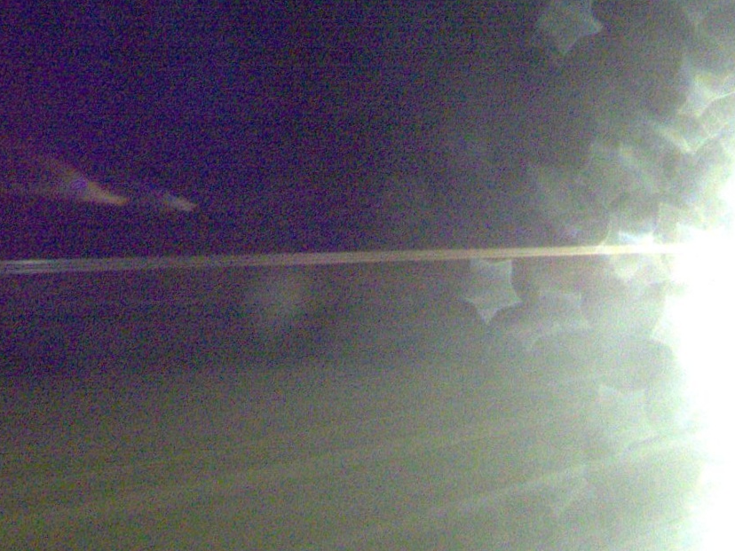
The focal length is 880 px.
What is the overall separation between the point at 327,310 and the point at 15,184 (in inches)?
912

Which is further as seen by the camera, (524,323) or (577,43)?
(577,43)

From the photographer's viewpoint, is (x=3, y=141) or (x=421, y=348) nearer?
(x=421, y=348)

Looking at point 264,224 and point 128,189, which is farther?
point 128,189

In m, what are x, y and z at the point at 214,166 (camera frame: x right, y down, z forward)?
(-11.61, -7.99, 66.77)

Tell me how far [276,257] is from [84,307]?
8466 millimetres

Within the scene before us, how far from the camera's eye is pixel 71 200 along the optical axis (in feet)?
106

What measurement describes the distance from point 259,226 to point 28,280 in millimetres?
9341

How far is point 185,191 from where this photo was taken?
64.5 metres

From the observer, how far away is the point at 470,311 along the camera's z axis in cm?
1301

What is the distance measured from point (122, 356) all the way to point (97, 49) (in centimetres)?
3121

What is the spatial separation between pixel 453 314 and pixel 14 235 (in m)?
25.1

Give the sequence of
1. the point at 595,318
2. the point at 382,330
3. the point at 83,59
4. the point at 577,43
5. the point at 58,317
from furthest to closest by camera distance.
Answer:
the point at 577,43 > the point at 83,59 > the point at 58,317 > the point at 595,318 > the point at 382,330

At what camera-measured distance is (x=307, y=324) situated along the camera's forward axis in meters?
11.5

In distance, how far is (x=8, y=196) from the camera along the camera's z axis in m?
33.3

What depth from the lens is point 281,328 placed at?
11.0 meters

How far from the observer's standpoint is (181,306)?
1521 cm

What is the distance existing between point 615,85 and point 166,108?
21.9 metres

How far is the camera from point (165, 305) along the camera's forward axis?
636 inches

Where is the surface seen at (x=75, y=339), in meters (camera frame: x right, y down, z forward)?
(-3.38, 0.70, 10.39)

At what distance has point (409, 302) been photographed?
50.2 feet

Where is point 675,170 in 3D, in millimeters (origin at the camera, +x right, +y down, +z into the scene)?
(16862, -5487, 47367)

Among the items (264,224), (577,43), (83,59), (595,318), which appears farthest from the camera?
(577,43)
